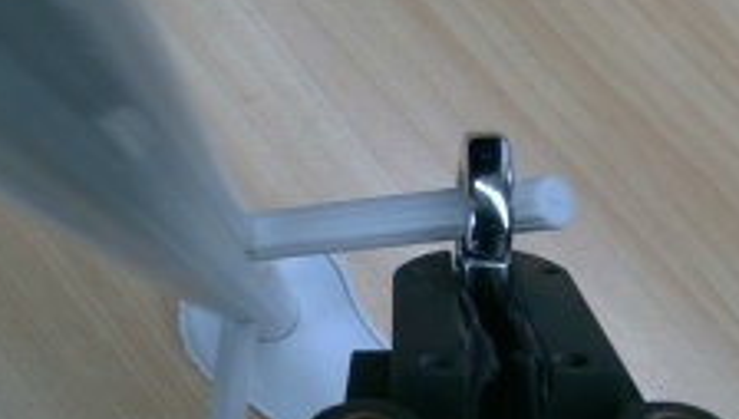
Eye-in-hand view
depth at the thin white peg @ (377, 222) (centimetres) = 11
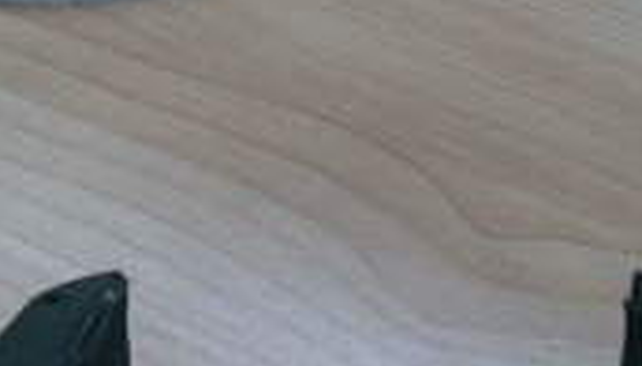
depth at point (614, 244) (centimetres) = 18
